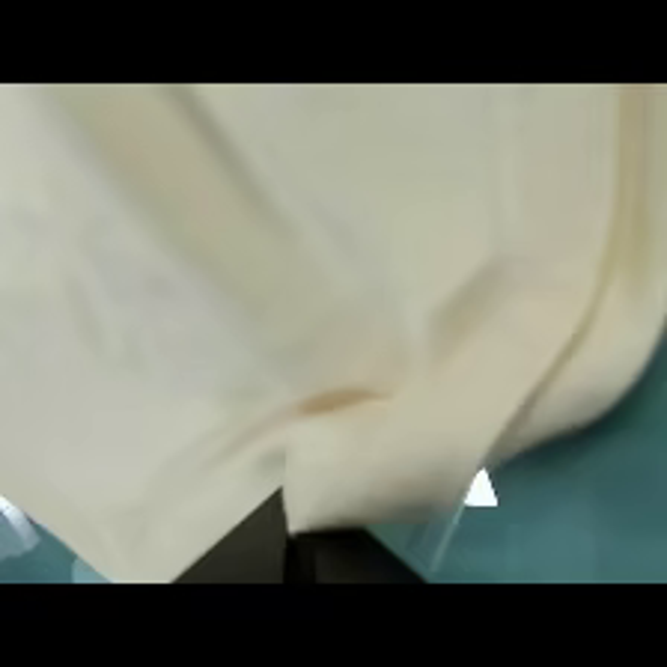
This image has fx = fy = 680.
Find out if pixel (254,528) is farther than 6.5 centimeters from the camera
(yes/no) Yes.
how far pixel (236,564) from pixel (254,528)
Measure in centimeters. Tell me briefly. Straight line: 2.0 centimeters.
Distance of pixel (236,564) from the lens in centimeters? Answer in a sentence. It's 13.9 centimeters away.
